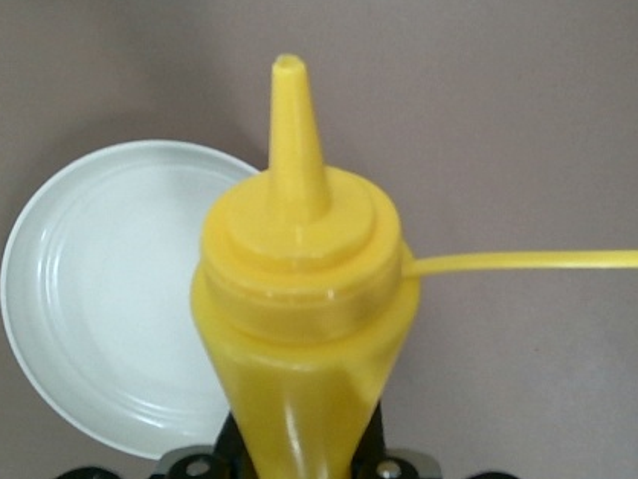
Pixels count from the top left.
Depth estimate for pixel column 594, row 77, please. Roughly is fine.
0.32 m.
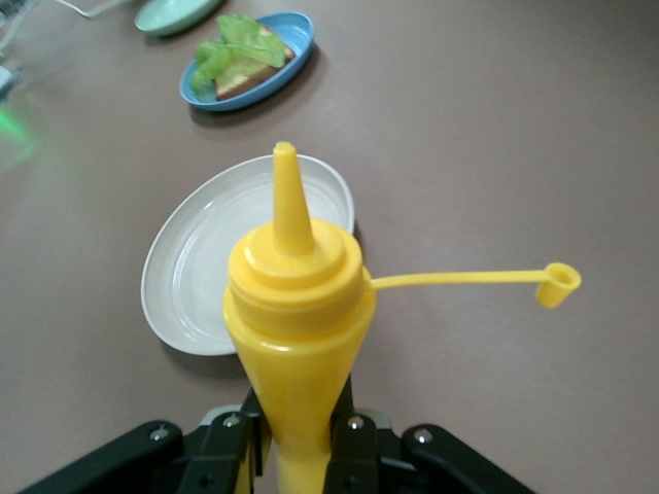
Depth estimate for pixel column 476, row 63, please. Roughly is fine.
0.40 m.
